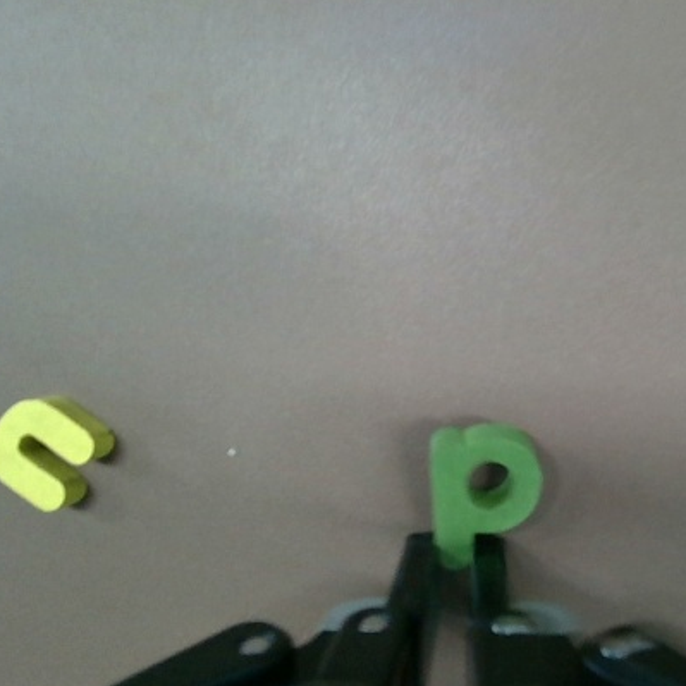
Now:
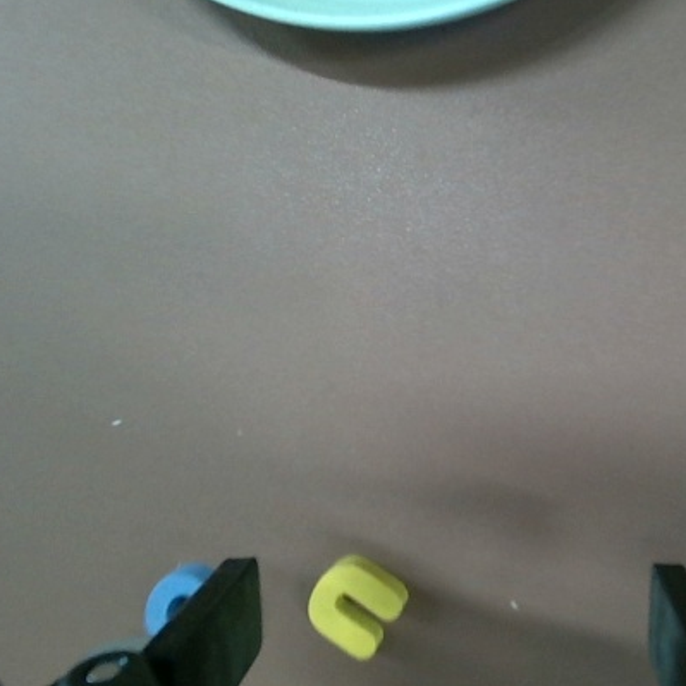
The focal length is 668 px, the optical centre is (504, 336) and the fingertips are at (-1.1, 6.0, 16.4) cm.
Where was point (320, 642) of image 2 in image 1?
out of view
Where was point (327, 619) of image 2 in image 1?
[9, 464]
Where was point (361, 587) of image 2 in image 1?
[49, 426]
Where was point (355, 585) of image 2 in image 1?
[41, 424]
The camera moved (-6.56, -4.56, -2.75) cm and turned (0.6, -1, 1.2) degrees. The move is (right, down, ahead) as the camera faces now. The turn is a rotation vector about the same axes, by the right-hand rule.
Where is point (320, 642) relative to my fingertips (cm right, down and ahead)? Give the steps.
Match in image 1: out of view, so can't triangulate
Depth by eye ≈ 19.7 cm
Right of the camera = (x - centre x) · depth / focal length = (320 - 504) · 19.7 / 668 = -5.4 cm
Down from the camera = (y - centre y) · depth / focal length = (642 - 336) · 19.7 / 668 = 9.0 cm
Offset = (right, down, depth) - fingertips = (-5.4, 9.0, 19.7) - (-1.1, 6.0, 16.4) = (-4.3, 3.0, 3.3) cm
If I closed now, would that point be between the fingertips? no
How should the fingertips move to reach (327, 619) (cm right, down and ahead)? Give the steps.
Match in image 1: (9, 464)
Lens distortion: small
Without the rotation = (9, 464) rotated by (-0.6, 1, -1.2) degrees = (29, 480)
Shift in x = 29 - 327 = -298 px
Pixels from centre = 29 - 504 = -475 px
Depth = (focal length · move right - pixels from centre · move ahead) / shift = (668 · (-6.56) - (-475) · (-2.75)) / (-298) = (-4382.08 - 1306.25) / (-298) = -5688.33 / (-298) = 19.1 cm
Right of the camera = (x - centre x) · depth / focal length = (327 - 504) · 19.1 / 668 = -5.1 cm
Down from the camera = (y - centre y) · depth / focal length = (619 - 336) · 19.1 / 668 = 8.1 cm
Offset = (right, down, depth) - fingertips = (-5.1, 8.1, 19.1) - (-1.1, 6.0, 16.4) = (-4.0, 2.1, 2.7) cm
If I closed now, would that point be between the fingertips? no
